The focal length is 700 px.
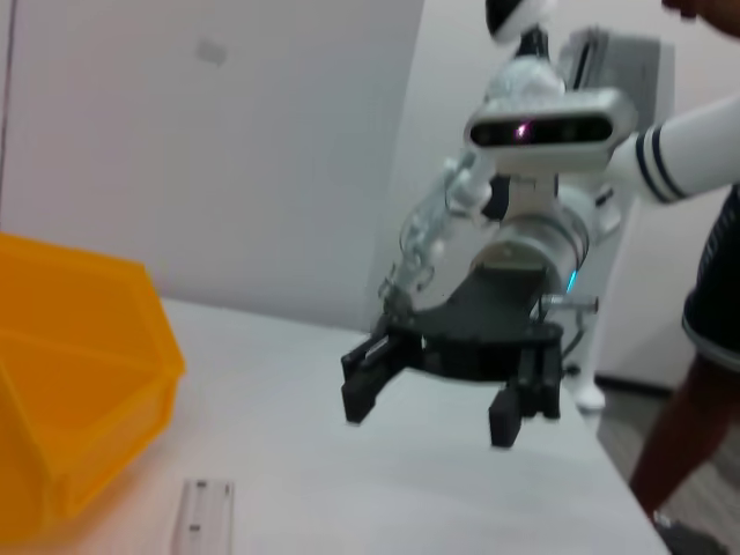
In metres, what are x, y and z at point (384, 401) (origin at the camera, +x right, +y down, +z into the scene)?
(0.018, 0.099, 0.575)

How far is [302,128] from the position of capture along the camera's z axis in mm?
728

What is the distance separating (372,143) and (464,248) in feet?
5.836

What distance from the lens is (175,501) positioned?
397 mm

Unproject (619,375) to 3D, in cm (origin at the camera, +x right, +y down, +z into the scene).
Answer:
(104.1, 38.5, 288.0)

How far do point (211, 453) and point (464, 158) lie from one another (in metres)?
1.685

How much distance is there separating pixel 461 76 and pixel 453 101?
8.8 centimetres

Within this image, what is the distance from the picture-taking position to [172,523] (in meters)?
0.378

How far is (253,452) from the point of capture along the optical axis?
0.461 m

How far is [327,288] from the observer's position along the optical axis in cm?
76.9

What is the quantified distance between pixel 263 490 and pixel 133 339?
119 mm

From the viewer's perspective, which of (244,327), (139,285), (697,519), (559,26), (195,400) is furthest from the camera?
(559,26)

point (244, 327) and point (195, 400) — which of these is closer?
point (195, 400)

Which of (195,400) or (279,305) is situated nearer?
(195,400)

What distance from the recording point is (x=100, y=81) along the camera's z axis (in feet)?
2.349

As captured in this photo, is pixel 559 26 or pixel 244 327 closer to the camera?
pixel 244 327

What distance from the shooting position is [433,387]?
2.045 ft

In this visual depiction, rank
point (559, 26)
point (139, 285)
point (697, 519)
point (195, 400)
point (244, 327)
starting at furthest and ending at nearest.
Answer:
point (559, 26)
point (697, 519)
point (244, 327)
point (195, 400)
point (139, 285)

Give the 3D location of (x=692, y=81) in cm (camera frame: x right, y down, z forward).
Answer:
(116.0, -70.2, 250.6)

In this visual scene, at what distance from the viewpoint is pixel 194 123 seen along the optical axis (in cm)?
72.5

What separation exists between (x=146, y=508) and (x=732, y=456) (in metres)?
2.627

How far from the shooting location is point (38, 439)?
11.84 inches

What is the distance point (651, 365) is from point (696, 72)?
1151mm
